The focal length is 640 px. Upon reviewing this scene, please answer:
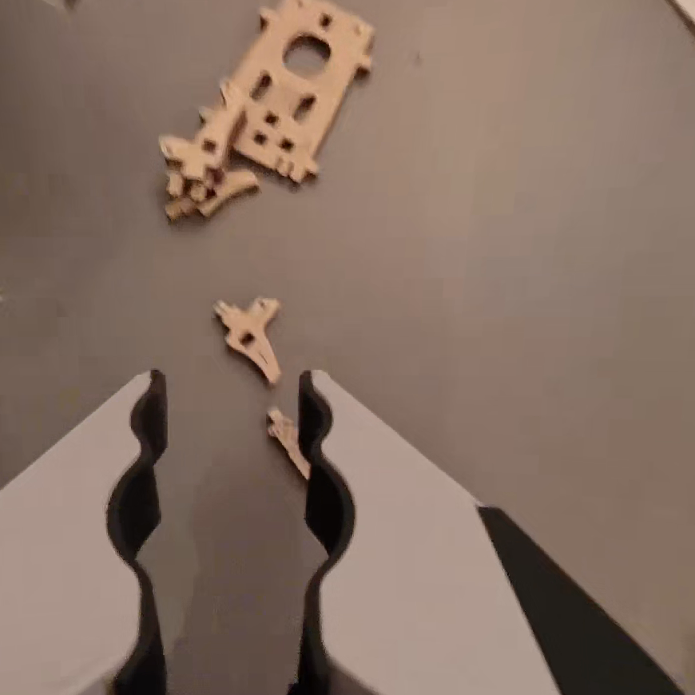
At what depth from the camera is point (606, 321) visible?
19.0cm

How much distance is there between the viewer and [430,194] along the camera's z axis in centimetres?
19.2

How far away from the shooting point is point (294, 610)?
0.163 m

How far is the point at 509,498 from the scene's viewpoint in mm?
176

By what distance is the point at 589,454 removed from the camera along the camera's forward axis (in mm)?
181

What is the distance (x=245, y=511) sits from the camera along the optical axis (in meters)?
0.167

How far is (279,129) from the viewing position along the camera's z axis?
188 millimetres
